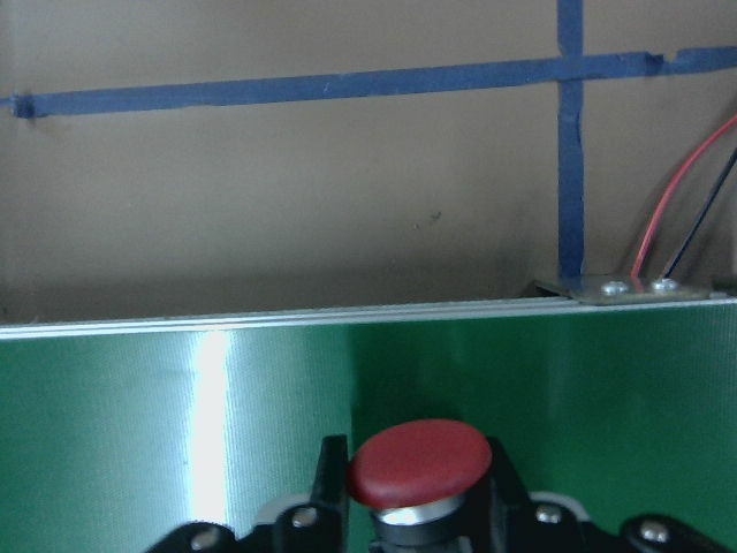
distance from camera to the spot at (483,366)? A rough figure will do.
0.16m.
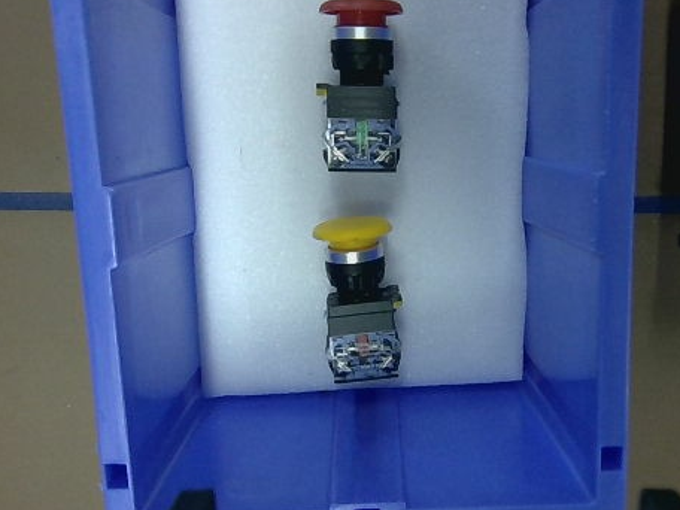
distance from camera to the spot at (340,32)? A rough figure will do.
0.31m.
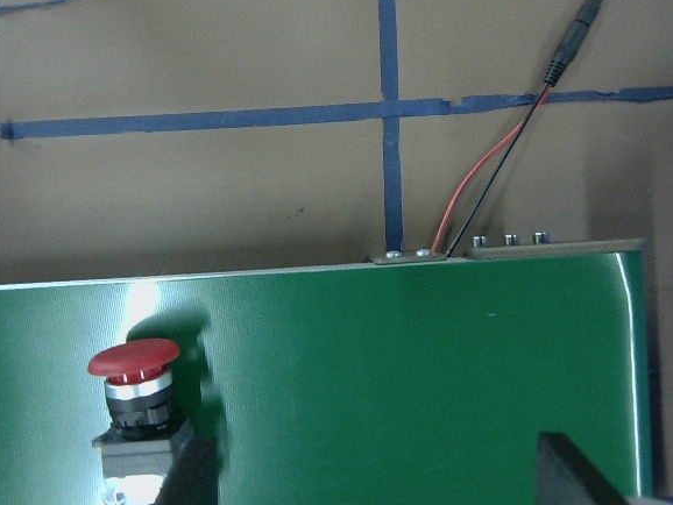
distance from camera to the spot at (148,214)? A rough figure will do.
0.33m.
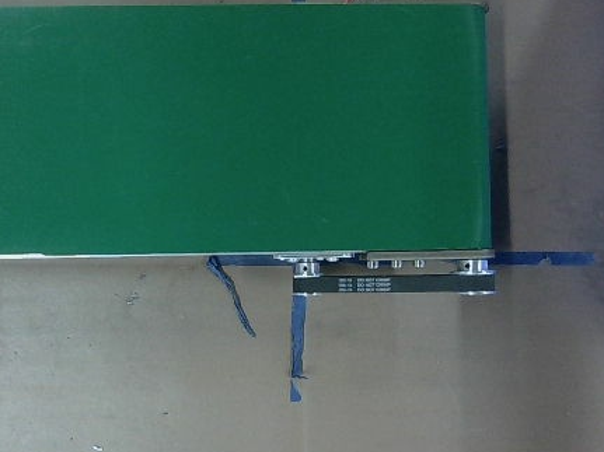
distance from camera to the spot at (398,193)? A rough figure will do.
0.40m.
